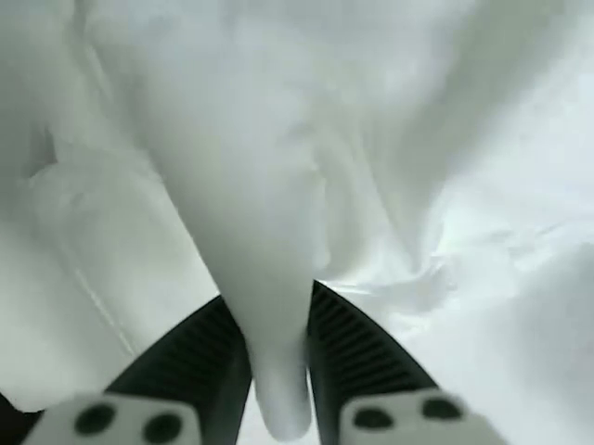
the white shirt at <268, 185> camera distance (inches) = 6
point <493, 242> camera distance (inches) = 6
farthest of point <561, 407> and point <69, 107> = point <561, 407>
